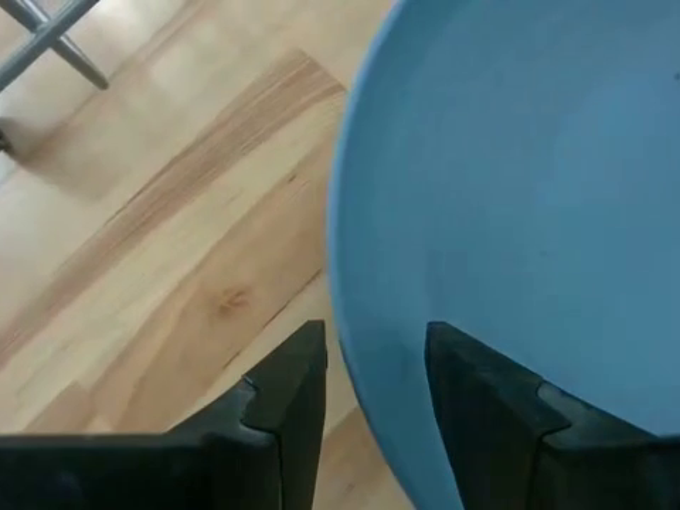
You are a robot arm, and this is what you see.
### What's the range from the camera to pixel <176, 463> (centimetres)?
~3.5 centimetres

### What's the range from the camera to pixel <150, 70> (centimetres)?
~21.3 centimetres

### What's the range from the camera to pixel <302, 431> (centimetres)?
~7.0 centimetres

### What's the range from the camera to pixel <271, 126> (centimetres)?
~19.8 centimetres

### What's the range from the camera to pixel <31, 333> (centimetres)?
~19.5 centimetres

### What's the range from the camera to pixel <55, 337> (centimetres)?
~19.3 centimetres

